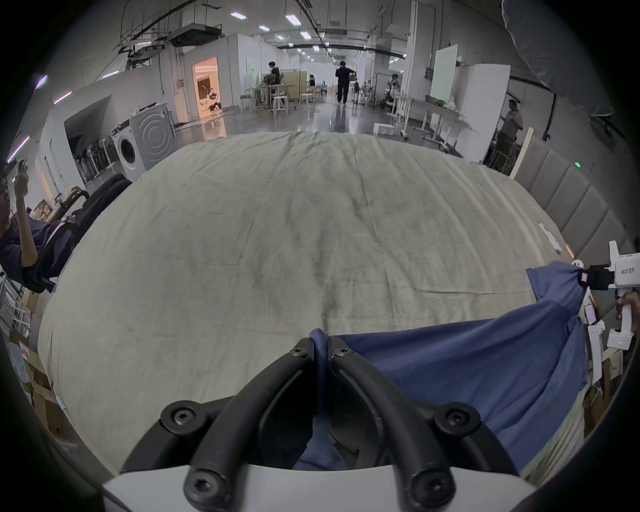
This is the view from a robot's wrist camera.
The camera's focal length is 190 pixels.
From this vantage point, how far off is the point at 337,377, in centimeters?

Its depth is about 7.8 centimeters.

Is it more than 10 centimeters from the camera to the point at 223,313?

yes

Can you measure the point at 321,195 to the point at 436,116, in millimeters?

Around 4808 millimeters, point to point.

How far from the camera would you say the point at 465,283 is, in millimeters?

It's 246 millimeters away.

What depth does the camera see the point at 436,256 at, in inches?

Maybe 11.0 inches.

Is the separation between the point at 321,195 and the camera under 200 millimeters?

no

